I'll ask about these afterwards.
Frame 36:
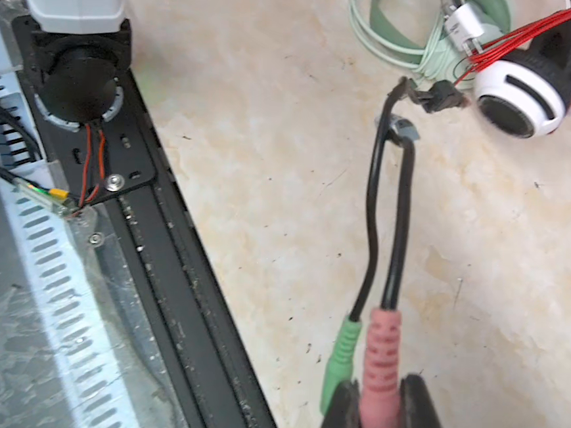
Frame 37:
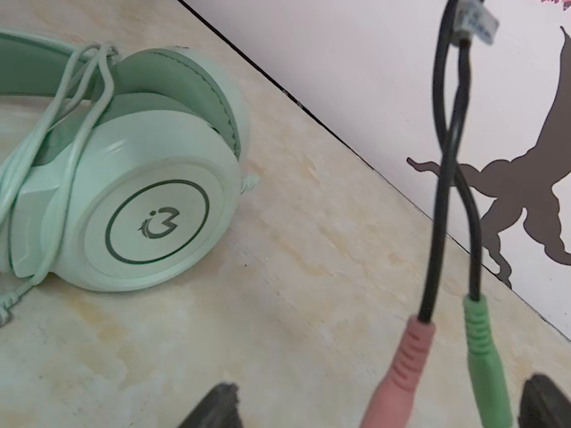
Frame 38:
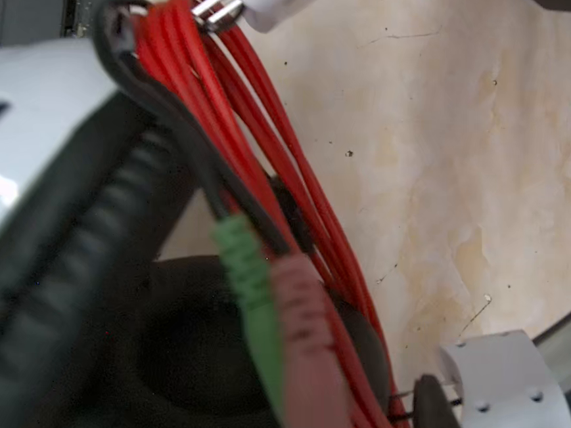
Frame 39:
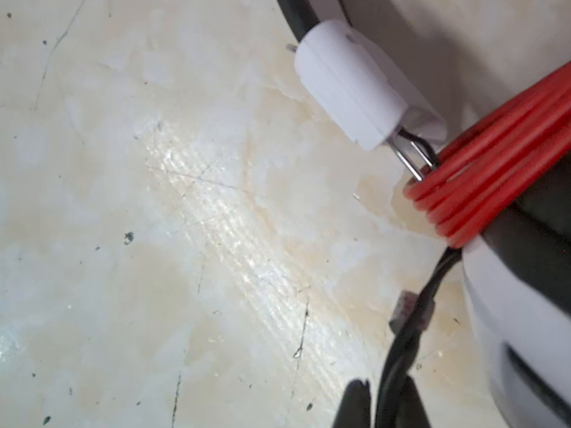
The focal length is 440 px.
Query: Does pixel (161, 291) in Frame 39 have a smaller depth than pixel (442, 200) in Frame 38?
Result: Yes.
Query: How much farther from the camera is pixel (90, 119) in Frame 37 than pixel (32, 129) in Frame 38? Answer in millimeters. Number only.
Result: 128
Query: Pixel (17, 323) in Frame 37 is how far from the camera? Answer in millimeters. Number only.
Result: 247
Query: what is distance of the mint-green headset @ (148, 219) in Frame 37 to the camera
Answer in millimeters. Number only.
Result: 246
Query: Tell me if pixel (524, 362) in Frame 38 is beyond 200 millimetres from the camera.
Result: No.
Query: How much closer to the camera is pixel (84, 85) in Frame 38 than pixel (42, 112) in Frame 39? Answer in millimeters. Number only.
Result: 94
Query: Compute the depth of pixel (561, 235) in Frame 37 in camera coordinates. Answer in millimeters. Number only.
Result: 486
